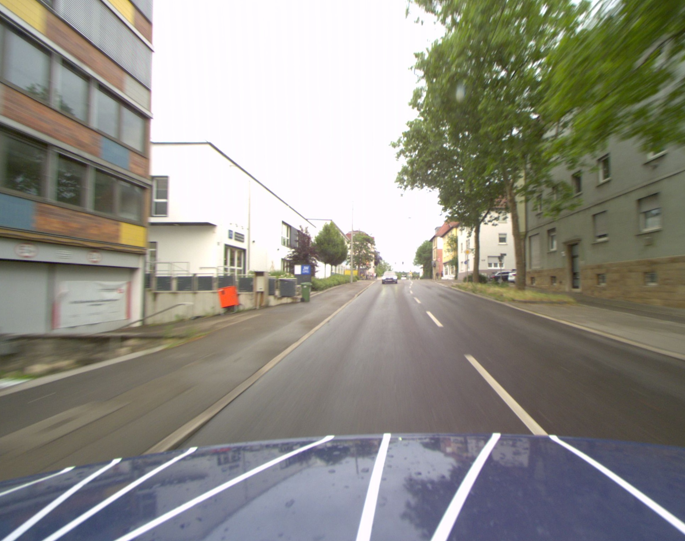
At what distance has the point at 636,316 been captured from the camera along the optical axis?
380 inches

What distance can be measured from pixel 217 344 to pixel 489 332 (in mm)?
6599

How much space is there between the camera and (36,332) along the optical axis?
41.9ft

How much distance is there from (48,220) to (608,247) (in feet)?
78.6

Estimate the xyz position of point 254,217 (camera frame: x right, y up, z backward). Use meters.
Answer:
(-7.20, 4.50, -29.17)

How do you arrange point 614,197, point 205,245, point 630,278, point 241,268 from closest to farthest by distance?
point 630,278 → point 614,197 → point 205,245 → point 241,268

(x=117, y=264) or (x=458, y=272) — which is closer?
(x=117, y=264)

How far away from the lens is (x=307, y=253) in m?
30.5

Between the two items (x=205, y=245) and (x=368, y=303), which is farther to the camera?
(x=205, y=245)

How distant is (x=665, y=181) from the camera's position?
38.0 ft

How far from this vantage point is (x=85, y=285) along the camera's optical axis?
14.5 m

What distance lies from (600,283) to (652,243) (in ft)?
13.8

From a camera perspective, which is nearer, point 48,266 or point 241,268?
point 48,266

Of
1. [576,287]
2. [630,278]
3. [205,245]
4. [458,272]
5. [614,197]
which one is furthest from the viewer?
[458,272]

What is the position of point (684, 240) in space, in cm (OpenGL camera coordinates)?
(1335, 116, -1082)

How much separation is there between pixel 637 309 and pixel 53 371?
19.0 m

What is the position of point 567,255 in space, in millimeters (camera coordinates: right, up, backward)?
(14629, 982, -19034)

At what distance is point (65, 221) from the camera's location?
1312cm

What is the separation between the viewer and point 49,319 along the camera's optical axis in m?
13.2

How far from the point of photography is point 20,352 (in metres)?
8.73

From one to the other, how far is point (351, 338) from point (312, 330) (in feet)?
5.14

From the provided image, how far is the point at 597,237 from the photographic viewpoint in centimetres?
1630

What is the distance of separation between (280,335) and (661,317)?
1270 centimetres
